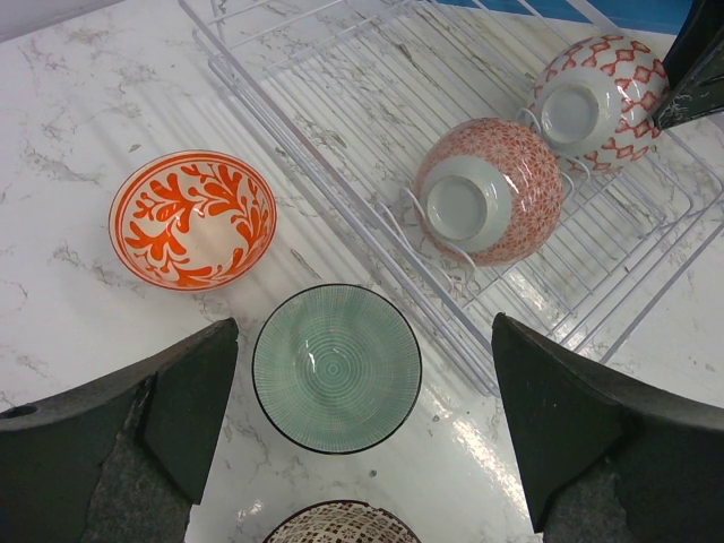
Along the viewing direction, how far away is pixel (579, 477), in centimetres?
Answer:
8.8 cm
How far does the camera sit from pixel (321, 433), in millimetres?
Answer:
293 mm
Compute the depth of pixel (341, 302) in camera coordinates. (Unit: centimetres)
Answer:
32.4 cm
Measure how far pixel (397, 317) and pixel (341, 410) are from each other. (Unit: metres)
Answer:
0.079 m
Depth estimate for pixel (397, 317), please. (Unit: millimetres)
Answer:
314 mm
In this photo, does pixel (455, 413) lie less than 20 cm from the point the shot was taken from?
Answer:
No
